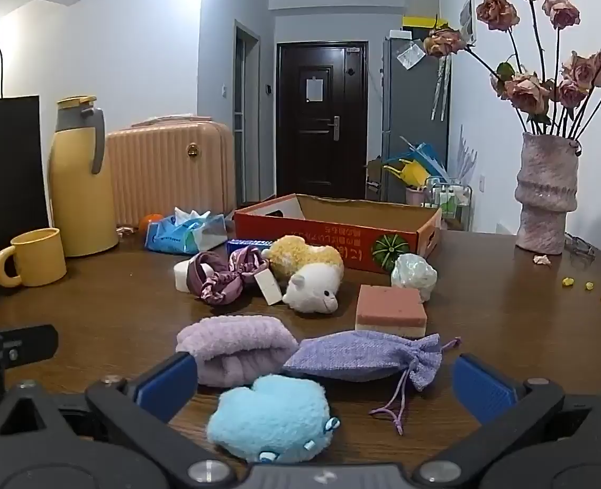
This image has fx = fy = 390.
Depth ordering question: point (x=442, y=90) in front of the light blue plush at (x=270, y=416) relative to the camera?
Nope.
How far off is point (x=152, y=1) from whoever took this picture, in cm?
270.1
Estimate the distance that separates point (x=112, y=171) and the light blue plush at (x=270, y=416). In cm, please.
76.8
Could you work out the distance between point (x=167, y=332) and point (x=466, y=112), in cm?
249.7
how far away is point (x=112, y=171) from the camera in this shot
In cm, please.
82.4
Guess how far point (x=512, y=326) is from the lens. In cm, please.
41.6
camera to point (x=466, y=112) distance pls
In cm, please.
235.3
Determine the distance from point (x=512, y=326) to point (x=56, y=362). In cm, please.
52.2
